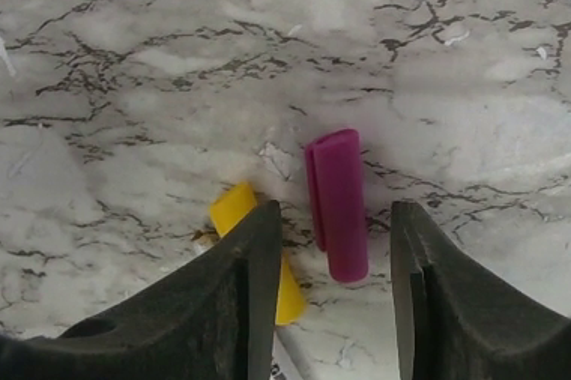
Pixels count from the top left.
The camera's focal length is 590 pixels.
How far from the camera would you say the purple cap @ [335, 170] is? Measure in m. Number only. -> 0.150
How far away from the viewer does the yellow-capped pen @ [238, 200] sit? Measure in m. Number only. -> 0.155
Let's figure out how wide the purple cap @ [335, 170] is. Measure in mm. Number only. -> 14
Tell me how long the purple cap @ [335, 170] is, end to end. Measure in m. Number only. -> 0.041
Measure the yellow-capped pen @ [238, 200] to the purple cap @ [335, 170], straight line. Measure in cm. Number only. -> 2.7
